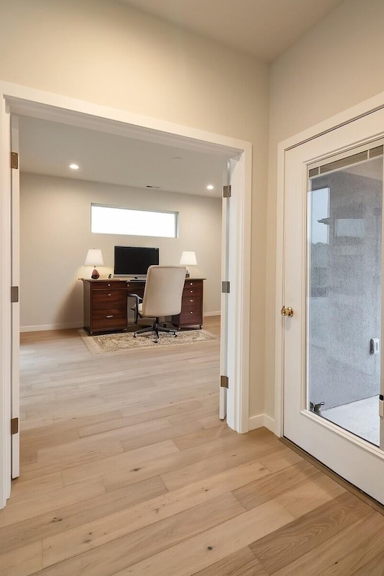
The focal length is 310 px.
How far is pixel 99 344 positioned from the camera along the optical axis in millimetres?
4620

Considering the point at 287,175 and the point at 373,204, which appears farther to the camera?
the point at 287,175

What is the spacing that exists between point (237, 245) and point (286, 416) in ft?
3.93

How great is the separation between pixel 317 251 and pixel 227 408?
1310 millimetres

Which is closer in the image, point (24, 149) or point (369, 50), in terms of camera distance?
point (369, 50)

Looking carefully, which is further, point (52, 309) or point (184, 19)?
point (52, 309)

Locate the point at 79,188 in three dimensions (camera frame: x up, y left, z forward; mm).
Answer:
(1783, 1993, 5599)

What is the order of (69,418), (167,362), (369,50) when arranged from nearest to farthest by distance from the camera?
(369,50) → (69,418) → (167,362)

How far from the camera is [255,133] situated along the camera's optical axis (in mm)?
2127

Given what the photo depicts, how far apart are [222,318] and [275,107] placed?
156 centimetres

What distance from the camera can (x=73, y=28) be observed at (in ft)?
5.23

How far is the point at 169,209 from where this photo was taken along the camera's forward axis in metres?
6.34

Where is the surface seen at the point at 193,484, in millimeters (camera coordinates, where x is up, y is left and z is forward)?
(-1045, -14, 1740)

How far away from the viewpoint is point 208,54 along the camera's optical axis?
6.39 feet

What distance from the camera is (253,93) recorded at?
2.10 m

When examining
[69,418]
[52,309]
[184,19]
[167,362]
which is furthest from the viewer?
[52,309]

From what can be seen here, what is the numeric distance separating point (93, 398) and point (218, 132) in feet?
7.87

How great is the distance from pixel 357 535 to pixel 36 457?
177cm

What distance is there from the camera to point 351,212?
5.39 feet

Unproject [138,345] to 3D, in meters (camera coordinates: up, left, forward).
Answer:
(-0.81, 0.76, 4.59)

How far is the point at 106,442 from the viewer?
2182 mm

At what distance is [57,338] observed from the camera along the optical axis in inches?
197

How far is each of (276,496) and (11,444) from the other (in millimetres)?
1391
